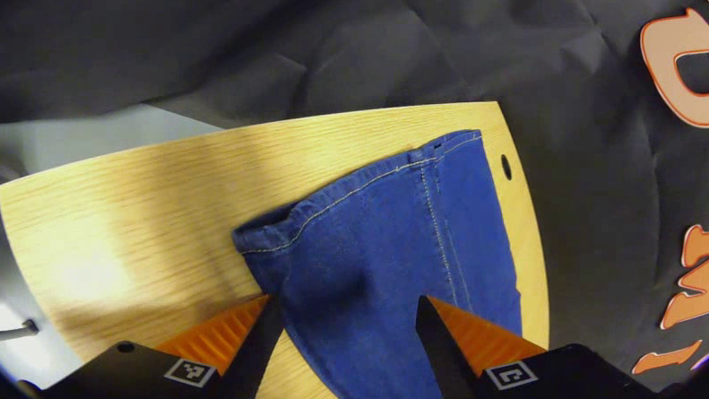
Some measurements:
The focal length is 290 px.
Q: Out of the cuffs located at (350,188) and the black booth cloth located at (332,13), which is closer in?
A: cuffs
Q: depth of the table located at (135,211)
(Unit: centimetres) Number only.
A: 11.4
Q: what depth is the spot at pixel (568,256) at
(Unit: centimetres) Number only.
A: 60.0
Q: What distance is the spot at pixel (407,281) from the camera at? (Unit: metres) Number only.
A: 0.234
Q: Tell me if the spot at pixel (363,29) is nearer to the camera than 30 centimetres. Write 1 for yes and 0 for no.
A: 0
